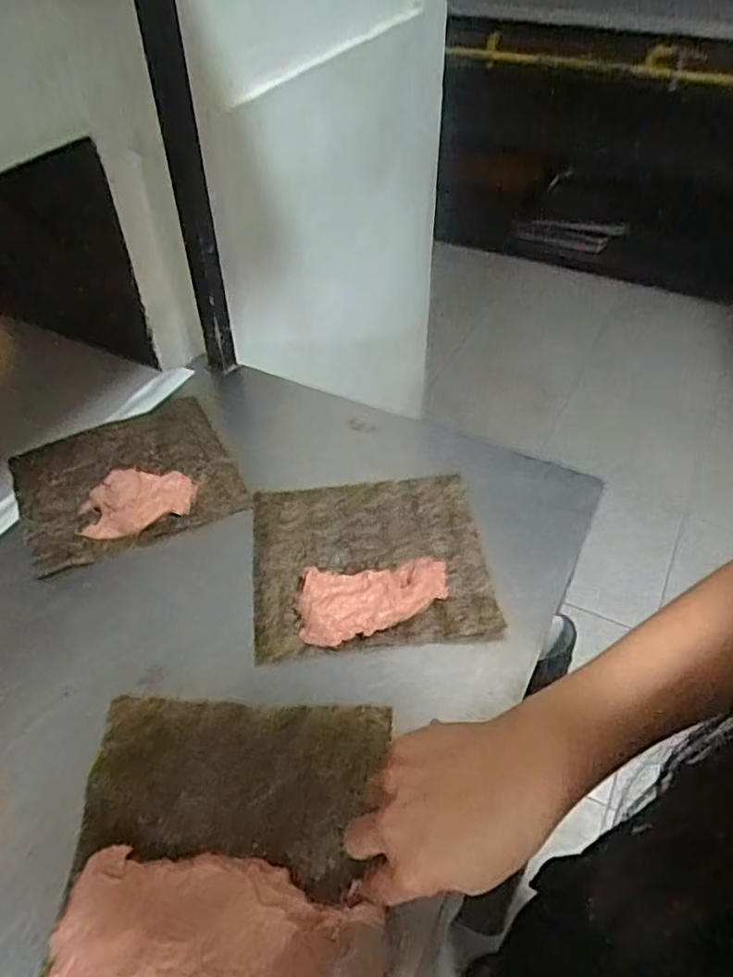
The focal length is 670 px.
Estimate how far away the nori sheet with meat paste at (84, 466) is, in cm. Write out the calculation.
Edge pixels: (22, 523), (224, 446)
Actual span ≈ 21.4 cm
Span in pixels = sqrt((224 - 22)^2 + (523 - 446)^2) = 216 px
Depth = focal length * actual span / span in pixels = 670 * 21.4 / 216 = 66.4 cm
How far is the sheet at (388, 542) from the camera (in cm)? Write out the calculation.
Edge pixels: (253, 581), (485, 557)
Actual span ≈ 20.6 cm
Span in pixels = sqrt((485 - 253)^2 + (581 - 557)^2) = 233 px
Depth = focal length * actual span / span in pixels = 670 * 20.6 / 233 = 59.2 cm
